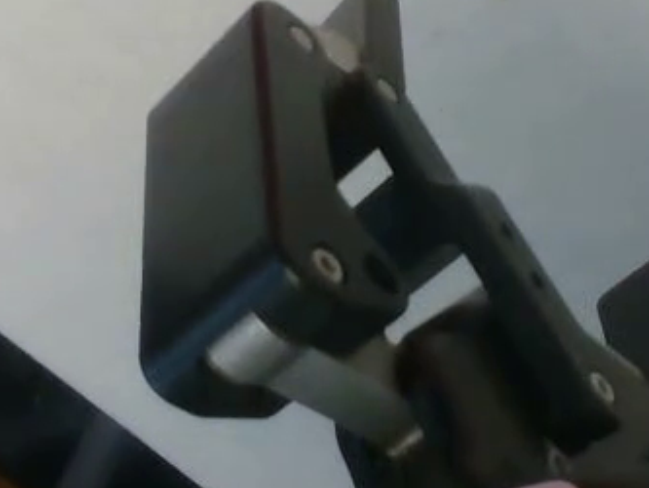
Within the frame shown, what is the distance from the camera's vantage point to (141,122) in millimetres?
412

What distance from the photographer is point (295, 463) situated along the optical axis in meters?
0.549

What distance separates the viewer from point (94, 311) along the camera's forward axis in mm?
503

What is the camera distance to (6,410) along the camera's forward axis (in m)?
0.690

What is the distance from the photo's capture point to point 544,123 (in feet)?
1.191

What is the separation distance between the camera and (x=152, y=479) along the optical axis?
2.243ft

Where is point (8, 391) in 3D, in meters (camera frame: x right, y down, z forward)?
(-0.177, 0.083, 0.671)

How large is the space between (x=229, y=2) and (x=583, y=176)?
122mm

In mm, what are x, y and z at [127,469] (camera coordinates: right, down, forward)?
(-114, 131, 686)

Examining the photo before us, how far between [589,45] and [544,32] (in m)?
0.013

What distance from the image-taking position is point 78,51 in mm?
396

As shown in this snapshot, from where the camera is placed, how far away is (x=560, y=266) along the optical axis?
40.5 centimetres

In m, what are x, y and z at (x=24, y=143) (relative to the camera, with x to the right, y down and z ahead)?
(-0.108, -0.036, 0.437)

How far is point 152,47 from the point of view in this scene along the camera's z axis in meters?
0.386

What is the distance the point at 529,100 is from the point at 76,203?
18.5 centimetres

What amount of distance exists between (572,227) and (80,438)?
38.0 cm
